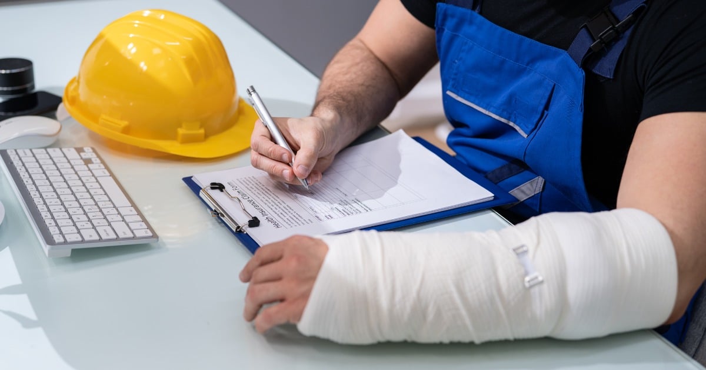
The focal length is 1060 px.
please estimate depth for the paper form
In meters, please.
1.22 metres from the camera.

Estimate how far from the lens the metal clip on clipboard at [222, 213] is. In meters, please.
Estimated at 1.16 metres.

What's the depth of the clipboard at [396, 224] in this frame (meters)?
The clipboard at [396, 224] sits about 1.15 metres away.

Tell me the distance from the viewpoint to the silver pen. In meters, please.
Around 1.23 metres.

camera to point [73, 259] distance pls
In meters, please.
I'd say 1.09 metres.

